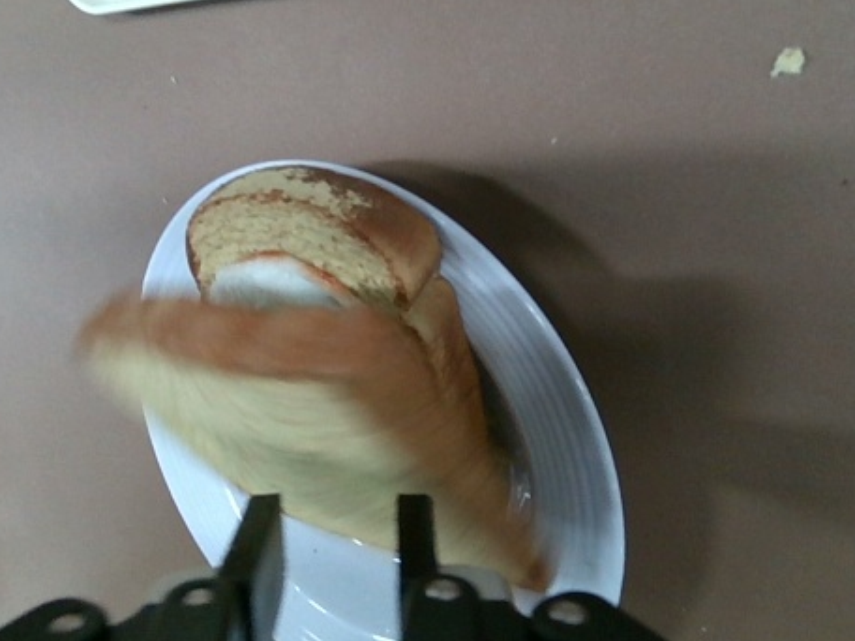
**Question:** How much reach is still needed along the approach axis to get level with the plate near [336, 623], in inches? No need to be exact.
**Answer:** 4

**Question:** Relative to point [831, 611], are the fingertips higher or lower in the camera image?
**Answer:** higher

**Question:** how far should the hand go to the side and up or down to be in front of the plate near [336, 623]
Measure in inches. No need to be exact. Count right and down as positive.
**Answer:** (0, 4)

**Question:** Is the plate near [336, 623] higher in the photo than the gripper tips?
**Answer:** no

